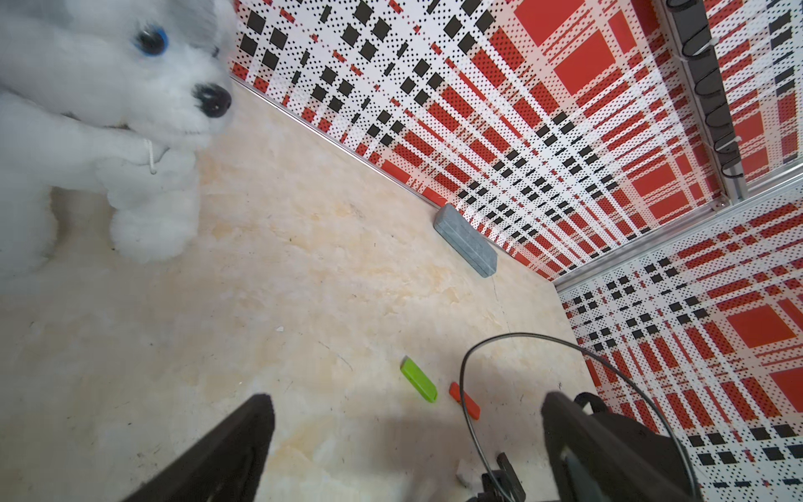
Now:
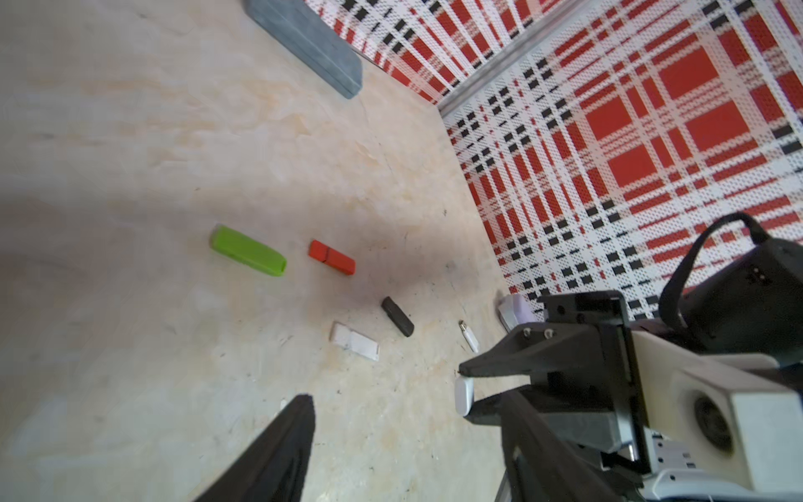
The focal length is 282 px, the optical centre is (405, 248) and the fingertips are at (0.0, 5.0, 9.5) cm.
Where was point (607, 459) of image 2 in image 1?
out of view
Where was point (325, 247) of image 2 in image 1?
[460, 390]
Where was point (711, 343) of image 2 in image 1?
out of view
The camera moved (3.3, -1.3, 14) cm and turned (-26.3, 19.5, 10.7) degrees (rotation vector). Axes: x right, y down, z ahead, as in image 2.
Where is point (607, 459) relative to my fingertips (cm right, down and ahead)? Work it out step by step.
Match in image 1: out of view, so can't triangulate
Depth ≈ 17.0 cm
Right of the camera ≈ 12.2 cm
Down from the camera ≈ 12.0 cm
Offset = (right, down, depth) - fingertips = (12.2, 12.0, 17.0) - (0.0, 5.0, 9.5) = (12.2, 7.0, 7.5) cm
Between the fingers? no
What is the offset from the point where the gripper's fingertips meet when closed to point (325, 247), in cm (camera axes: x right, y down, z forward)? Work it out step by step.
Match in image 1: (460, 390)
Lens distortion: small
With the camera's turn undone = (460, 390) rotated by (26.3, -19.5, -10.7) degrees = (372, 246)
Disparity in x = 372 - 325 = 47 px
Pixels from centre = 372 - 405 = -33 px
Depth = (focal length · move right - pixels from centre · move ahead) / disparity = (282 · 3.3 - (-33) · 14) / 47 = (930.6 - (-462)) / 47 = 1392.6 / 47 = 29.6 cm
Right of the camera = (x - centre x) · depth / focal length = (325 - 405) · 29.6 / 282 = -8.4 cm
Down from the camera = (y - centre y) · depth / focal length = (247 - 248) · 29.6 / 282 = -0.1 cm
Offset = (right, down, depth) - fingertips = (-8.4, -0.1, 29.6) - (0.0, 5.0, 9.5) = (-8.4, -5.1, 20.1) cm
Between the fingers? no
